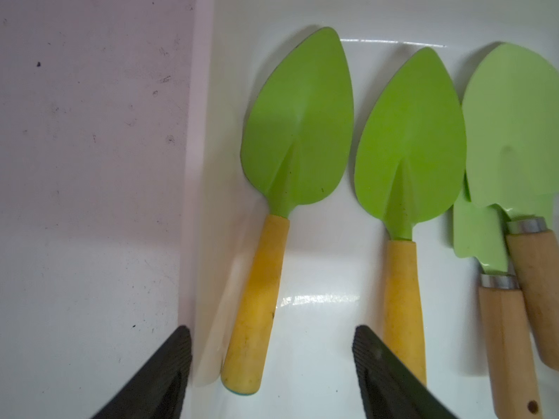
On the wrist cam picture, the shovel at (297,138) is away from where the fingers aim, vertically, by 2 inches up.
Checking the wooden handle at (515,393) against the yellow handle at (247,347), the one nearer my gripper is the yellow handle.
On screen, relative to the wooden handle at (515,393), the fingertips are higher.
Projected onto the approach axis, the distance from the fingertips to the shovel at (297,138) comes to 4 inches.
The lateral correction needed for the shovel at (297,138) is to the right.
